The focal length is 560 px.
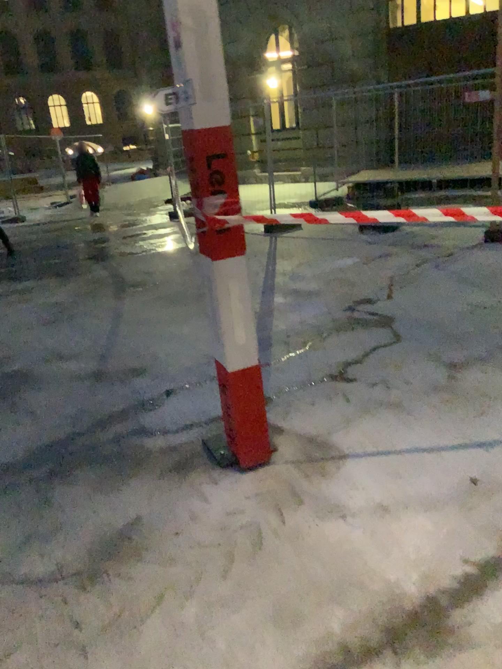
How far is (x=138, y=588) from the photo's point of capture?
6.45ft

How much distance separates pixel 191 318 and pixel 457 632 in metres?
3.46

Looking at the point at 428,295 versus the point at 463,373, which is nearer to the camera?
the point at 463,373

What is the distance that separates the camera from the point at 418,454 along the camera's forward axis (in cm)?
263

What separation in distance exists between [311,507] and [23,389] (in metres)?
2.27

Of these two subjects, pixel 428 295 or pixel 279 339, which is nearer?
pixel 279 339

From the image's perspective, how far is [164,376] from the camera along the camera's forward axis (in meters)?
3.76

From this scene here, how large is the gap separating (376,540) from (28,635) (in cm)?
125

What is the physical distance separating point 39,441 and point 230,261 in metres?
1.60

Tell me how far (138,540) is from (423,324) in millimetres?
2907

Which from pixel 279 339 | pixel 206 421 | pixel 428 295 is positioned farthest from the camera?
pixel 428 295

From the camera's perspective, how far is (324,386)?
3.43 metres

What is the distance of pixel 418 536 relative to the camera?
2119mm

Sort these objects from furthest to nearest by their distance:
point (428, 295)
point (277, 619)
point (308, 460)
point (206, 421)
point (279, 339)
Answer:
1. point (428, 295)
2. point (279, 339)
3. point (206, 421)
4. point (308, 460)
5. point (277, 619)

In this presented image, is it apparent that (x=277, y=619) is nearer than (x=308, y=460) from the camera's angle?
Yes

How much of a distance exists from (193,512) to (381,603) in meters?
0.86

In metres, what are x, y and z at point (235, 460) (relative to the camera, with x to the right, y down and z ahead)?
(-0.07, 0.63, 2.64)

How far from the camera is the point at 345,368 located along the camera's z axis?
3.67 metres

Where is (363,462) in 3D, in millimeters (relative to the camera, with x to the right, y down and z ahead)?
(532, 634, 2602)

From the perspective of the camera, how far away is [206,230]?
7.45ft

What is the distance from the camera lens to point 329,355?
12.8 ft

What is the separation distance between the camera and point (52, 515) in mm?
2410

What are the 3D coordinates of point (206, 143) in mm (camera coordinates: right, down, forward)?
(-168, -715, 2164)
